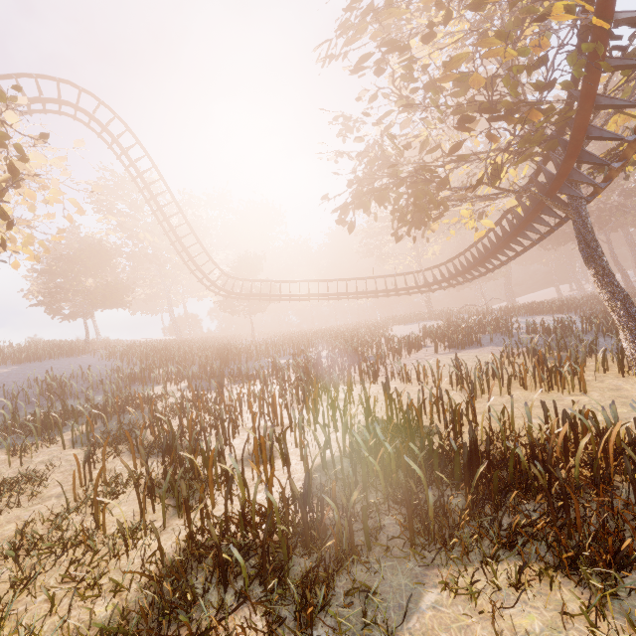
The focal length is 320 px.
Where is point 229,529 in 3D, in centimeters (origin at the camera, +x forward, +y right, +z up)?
(496, -139, -329)

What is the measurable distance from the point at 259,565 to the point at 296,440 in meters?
3.76

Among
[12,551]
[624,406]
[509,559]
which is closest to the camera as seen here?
[509,559]

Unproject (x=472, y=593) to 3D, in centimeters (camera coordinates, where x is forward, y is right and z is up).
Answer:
(364, 177, -316)

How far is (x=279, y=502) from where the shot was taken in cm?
545

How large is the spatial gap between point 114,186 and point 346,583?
173ft

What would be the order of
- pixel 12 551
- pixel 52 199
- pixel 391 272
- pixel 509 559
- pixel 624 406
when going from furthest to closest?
pixel 391 272, pixel 52 199, pixel 624 406, pixel 12 551, pixel 509 559

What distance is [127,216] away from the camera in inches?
1586

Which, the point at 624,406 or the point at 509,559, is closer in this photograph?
the point at 509,559

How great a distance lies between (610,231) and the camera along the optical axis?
43375 mm

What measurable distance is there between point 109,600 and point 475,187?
12.0 metres

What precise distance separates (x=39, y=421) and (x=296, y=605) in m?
11.9

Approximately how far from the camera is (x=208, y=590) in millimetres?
4125

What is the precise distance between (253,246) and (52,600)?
67.3 meters

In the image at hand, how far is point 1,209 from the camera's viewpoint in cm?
687

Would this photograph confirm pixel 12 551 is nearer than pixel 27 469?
Yes

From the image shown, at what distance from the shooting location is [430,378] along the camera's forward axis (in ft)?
43.6

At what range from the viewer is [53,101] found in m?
21.1

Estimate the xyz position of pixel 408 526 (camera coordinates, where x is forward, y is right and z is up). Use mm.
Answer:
(4500, 1287, -2946)

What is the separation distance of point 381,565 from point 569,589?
2132 millimetres

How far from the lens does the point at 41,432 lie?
36.0 ft

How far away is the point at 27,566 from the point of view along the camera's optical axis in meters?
5.01

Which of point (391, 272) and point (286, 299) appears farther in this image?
point (391, 272)
